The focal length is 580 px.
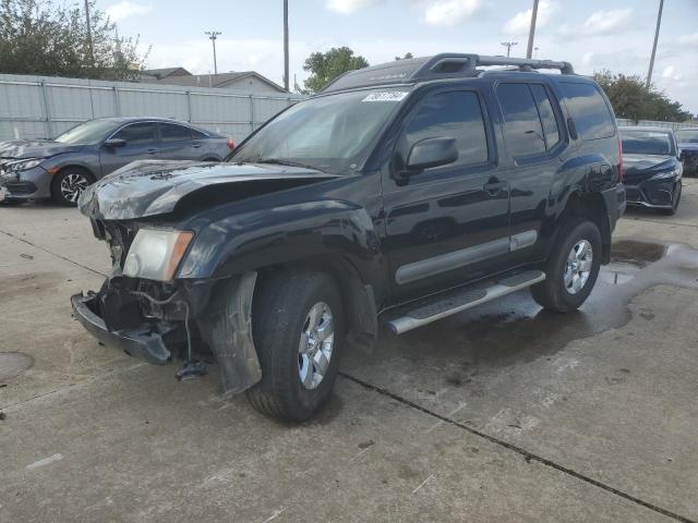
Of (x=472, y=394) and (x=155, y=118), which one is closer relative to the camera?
(x=472, y=394)

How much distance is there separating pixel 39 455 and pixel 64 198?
8.20 metres

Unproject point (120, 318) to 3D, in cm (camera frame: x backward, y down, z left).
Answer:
(-299, 29, 117)

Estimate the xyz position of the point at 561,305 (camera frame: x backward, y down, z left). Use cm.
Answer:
(-503, 38, -183)

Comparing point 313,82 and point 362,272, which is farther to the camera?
point 313,82

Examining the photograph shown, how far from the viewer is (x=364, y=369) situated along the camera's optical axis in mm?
3959

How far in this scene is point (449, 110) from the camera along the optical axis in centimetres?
395

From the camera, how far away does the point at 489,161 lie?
4105 millimetres

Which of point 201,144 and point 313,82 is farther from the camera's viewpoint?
point 313,82

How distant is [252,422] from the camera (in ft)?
10.6

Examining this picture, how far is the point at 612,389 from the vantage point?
12.2ft

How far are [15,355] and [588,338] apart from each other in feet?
13.9

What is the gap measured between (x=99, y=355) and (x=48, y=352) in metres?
0.38

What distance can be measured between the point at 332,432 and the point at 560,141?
10.1 ft

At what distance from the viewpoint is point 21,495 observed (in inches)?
101

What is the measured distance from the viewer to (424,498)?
2.61 m

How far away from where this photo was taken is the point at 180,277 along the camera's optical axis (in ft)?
8.77

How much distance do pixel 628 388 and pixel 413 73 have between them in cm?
254

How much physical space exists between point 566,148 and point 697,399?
2166 mm

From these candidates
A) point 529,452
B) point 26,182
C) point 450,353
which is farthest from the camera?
point 26,182

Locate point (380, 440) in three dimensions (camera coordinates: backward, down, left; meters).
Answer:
(-3.07, 0.95, -0.16)

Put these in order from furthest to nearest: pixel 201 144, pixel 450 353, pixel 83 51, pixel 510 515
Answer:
pixel 83 51 > pixel 201 144 > pixel 450 353 > pixel 510 515

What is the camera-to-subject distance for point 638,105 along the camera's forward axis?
126ft
